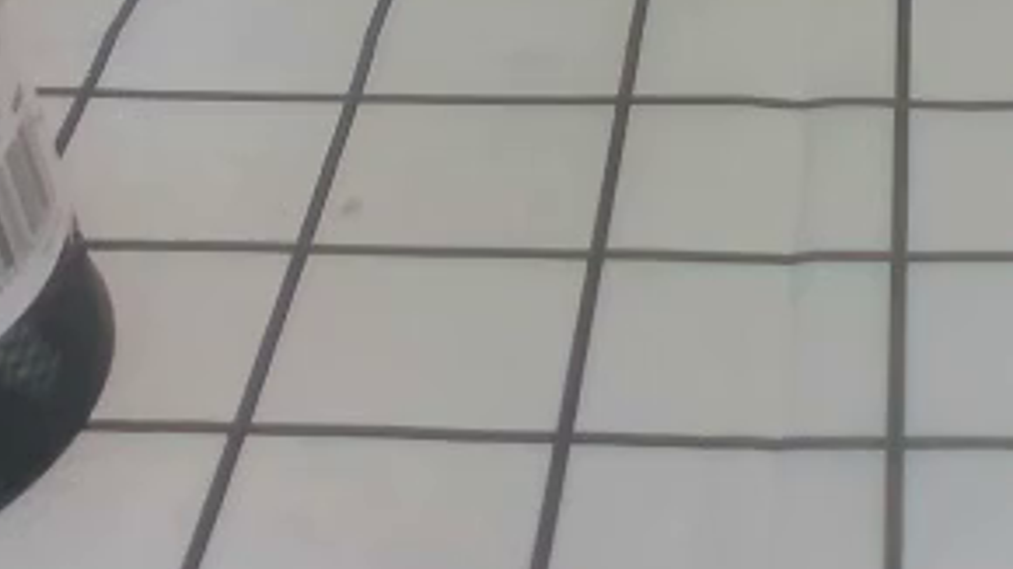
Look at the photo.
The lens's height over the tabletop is 222 millimetres.
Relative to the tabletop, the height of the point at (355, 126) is 0 millimetres.
